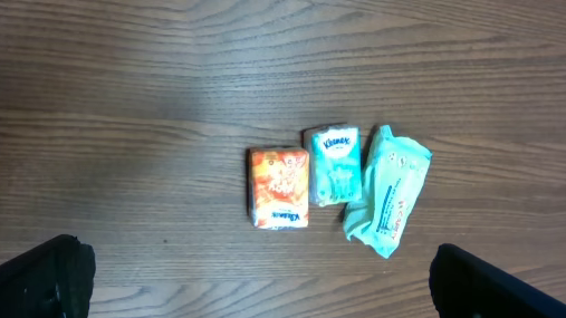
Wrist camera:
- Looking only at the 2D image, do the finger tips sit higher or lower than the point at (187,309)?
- In the 2D image, the finger tips appear higher than the point at (187,309).
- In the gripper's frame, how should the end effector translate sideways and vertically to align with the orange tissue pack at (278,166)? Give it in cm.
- To line the gripper up with the orange tissue pack at (278,166) in its own frame, it should move 1.7 cm right and 10.2 cm down.
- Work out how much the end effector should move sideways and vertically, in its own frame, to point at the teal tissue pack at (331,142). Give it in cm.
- To line the gripper up with the teal tissue pack at (331,142) in its own frame, it should move 6.6 cm right and 8.7 cm down.
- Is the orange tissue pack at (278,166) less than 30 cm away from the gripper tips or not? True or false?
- True
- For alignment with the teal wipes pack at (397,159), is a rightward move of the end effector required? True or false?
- True
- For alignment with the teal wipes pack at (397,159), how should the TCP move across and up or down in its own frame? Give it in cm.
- Aligning the claw with the teal wipes pack at (397,159) in gripper coordinates takes 14.0 cm right and 11.6 cm down.
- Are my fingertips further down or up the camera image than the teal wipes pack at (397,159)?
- In the camera image, the fingertips appear further down.
